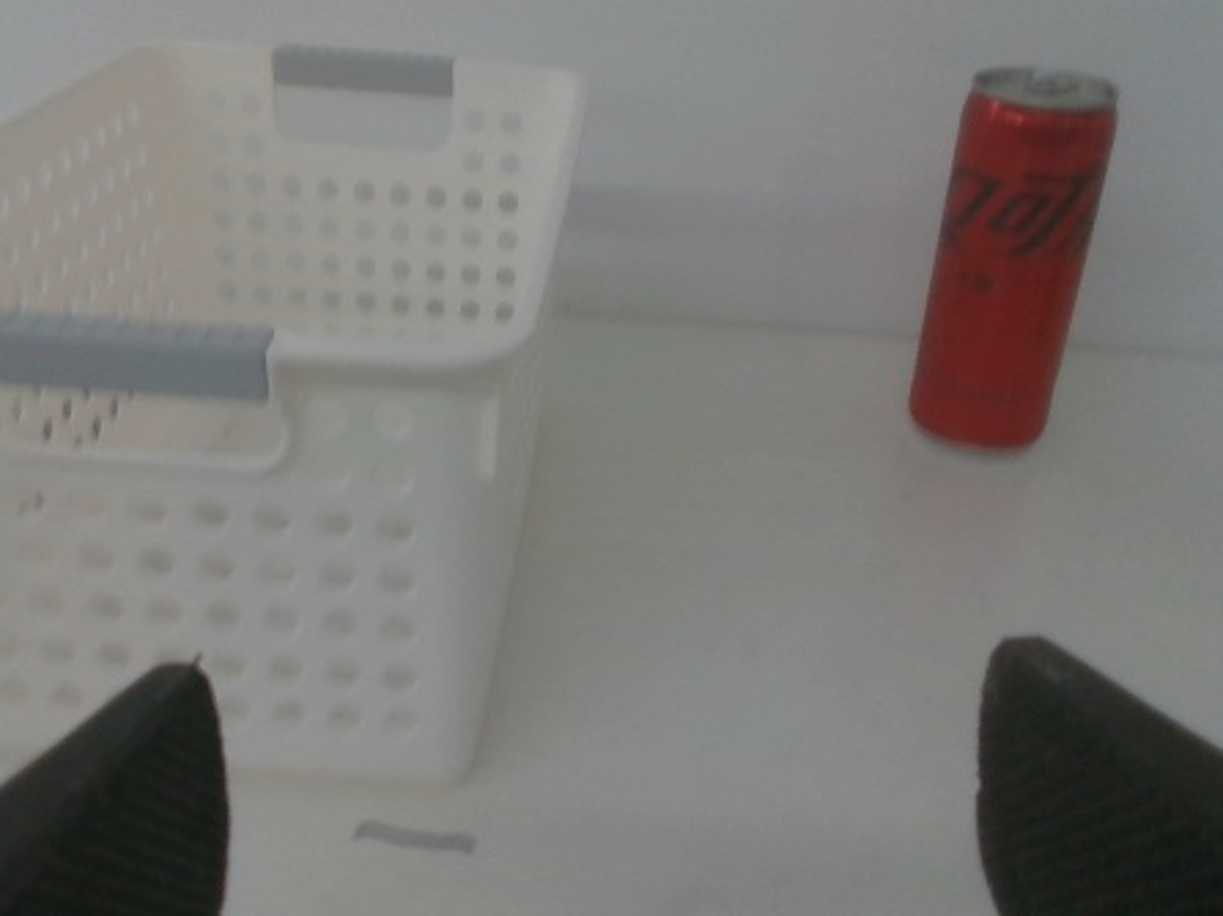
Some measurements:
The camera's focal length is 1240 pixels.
Q: the depth at the can at 1040,111? (in inches) Format: JSON
A: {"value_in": 17.4}
Q: Give the 3D distance separating the white perforated plastic basket at 163,486 and the can at 1040,111. (in inches) Format: JSON
A: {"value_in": 12.9}
Q: how long is the can at 1040,111
(in inches) Format: JSON
A: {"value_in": 6.0}
Q: How wide do my fingers need to spread to hold the can at 1040,111? (in inches) Format: JSON
A: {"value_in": 2.1}
